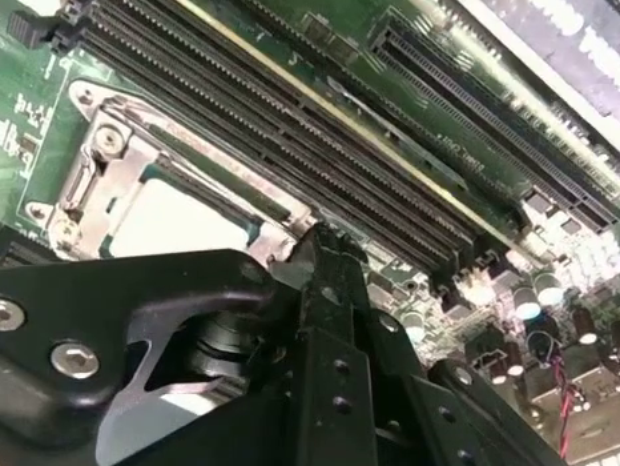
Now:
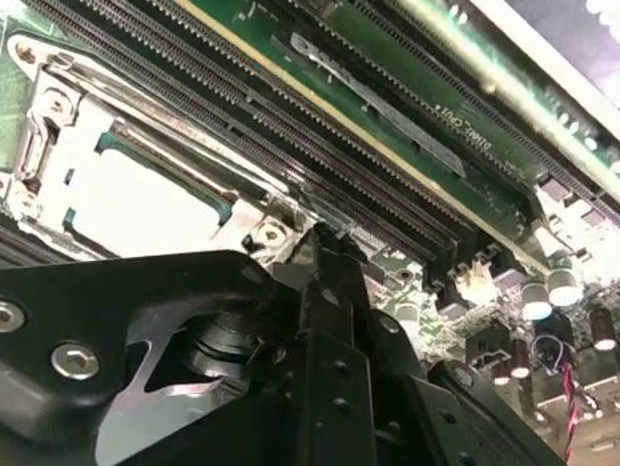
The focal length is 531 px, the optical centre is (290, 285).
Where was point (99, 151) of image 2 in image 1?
[142, 181]
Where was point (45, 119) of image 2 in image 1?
[95, 153]
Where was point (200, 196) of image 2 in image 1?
[230, 218]
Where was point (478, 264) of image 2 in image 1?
[477, 269]
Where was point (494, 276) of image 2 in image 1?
[492, 277]
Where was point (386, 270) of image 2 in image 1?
[394, 282]
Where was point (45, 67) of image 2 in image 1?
[102, 107]
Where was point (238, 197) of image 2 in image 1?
[265, 219]
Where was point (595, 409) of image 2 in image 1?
[583, 401]
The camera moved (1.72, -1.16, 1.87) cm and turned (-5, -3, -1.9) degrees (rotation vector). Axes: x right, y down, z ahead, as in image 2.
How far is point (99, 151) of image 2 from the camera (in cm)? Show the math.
In image 1: (142, 181)
Lens distortion: small
Without the rotation = (142, 181) rotated by (5, 3, 1.9) degrees = (173, 129)
Parallax in x = 173 - 99 = 74 px
Pixels from centre = 173 - 290 = -117 px
Depth = (focal length * move right - pixels from centre * move ahead) / parallax = (531 * 1.72 - (-117) * 1.87) / 74 = (913.32 - (-218.79)) / 74 = 1132.11 / 74 = 15.3 cm
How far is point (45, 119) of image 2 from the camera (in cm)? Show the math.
In image 1: (95, 153)
Lens distortion: small
Without the rotation = (95, 153) rotated by (5, 3, 1.9) degrees = (127, 99)
Parallax in x = 127 - 45 = 82 px
Pixels from centre = 127 - 290 = -163 px
Depth = (focal length * move right - pixels from centre * move ahead) / parallax = (531 * 1.72 - (-163) * 1.87) / 82 = (913.32 - (-304.81)) / 82 = 1218.13 / 82 = 14.9 cm
